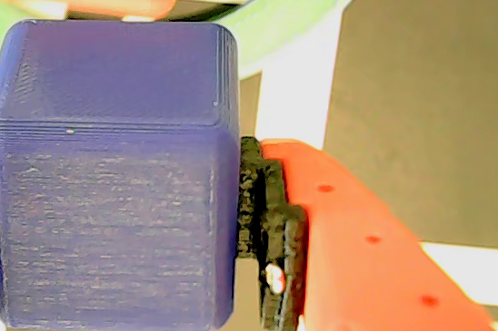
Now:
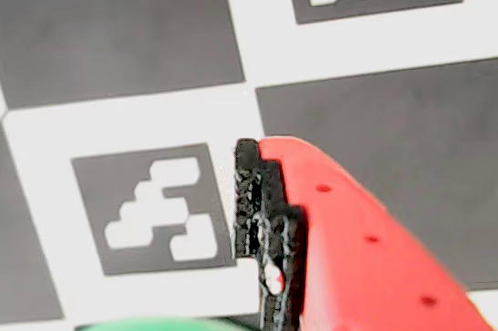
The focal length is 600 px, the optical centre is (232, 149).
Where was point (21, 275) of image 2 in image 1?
out of view
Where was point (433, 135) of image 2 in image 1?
out of view
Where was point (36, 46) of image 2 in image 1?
out of view
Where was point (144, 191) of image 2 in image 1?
out of view
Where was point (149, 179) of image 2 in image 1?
out of view
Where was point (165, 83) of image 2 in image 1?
out of view
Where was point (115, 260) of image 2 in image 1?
out of view
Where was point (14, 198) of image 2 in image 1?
out of view
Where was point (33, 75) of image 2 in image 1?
out of view
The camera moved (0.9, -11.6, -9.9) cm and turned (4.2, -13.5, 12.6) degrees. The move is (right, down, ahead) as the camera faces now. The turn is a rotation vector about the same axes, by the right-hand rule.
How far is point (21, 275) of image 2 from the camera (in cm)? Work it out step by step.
Match in image 1: out of view, so can't triangulate
Depth by eye: about 16.7 cm
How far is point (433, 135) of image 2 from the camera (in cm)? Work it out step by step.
Match in image 1: out of view, so can't triangulate
Depth by eye: about 13.3 cm
